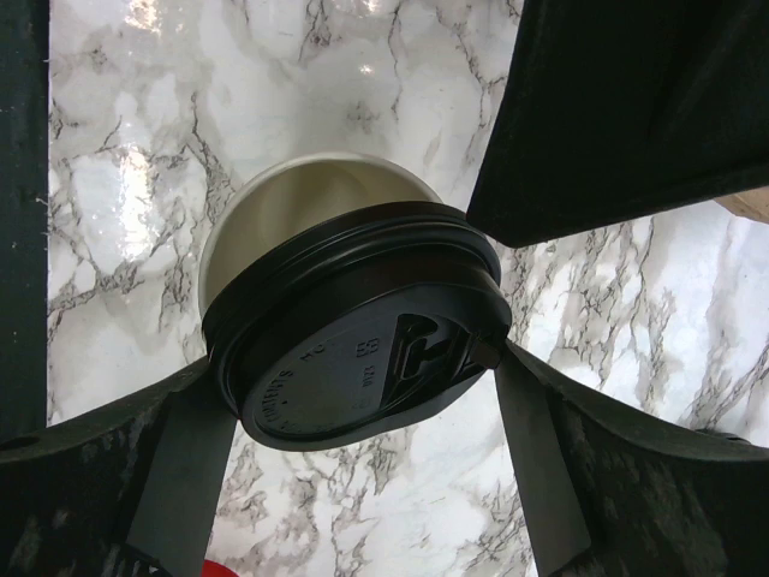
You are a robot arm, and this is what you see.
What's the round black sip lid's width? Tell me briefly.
8.0 cm

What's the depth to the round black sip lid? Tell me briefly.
Roughly 10.8 cm from the viewpoint.

